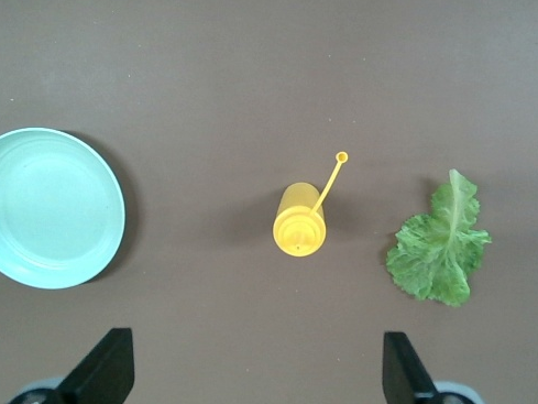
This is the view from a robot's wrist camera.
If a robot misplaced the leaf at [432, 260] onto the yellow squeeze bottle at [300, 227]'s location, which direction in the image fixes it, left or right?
right
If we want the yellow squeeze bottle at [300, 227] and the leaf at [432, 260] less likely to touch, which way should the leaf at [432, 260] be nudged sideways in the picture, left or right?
right
